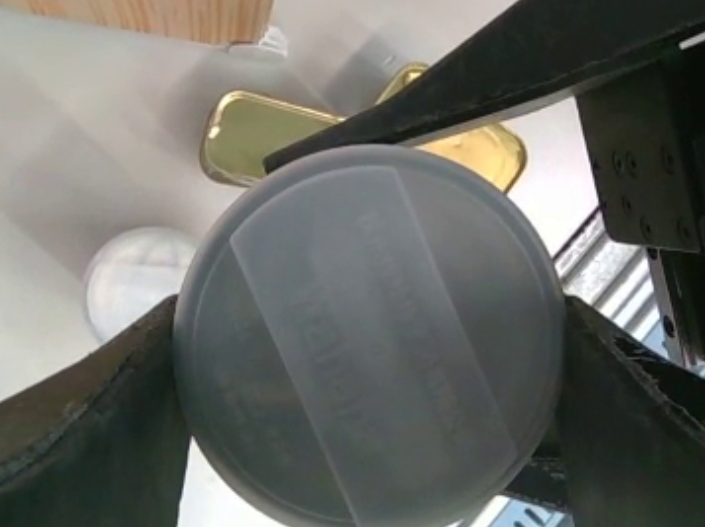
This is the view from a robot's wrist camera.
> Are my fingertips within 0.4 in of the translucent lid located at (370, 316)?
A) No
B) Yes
A
